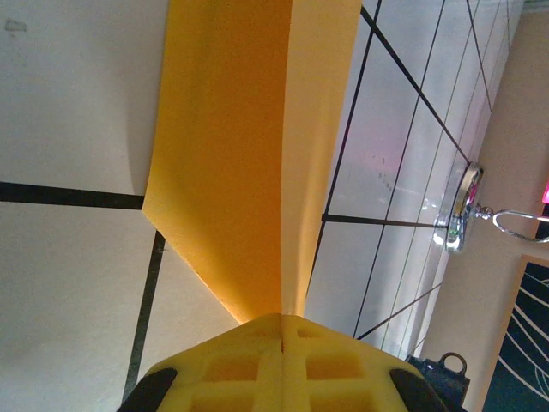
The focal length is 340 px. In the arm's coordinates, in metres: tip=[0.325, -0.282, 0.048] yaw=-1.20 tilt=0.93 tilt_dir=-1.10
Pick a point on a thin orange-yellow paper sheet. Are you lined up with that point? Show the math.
Thin orange-yellow paper sheet: at (254, 70)
Where the gripper would land if it went straight down: (189, 285)
Gap right in the picture ≈ 0.027 m
Gap up in the picture ≈ 0.067 m
Picture right, in the arm's axes = (cos(yaw), sin(yaw)) = (cos(-1.20), sin(-1.20)) = (0.362, -0.932)
Picture up, in the arm's axes = (-sin(yaw), cos(yaw)) = (0.932, 0.362)
Move = gap right * picture right + gap up * picture up = 0.027 * (0.362, -0.932) + 0.067 * (0.932, 0.362) = (0.072, -0.001) m
New position = tip + move = (0.325, -0.282) + (0.072, -0.001) = (0.397, -0.283) m
Distance to move = sqrt(0.072^2 + (-0.001)^2) = 0.072 m
Lined up (within 0.02 m)? 0.072 >= 0.02, so no
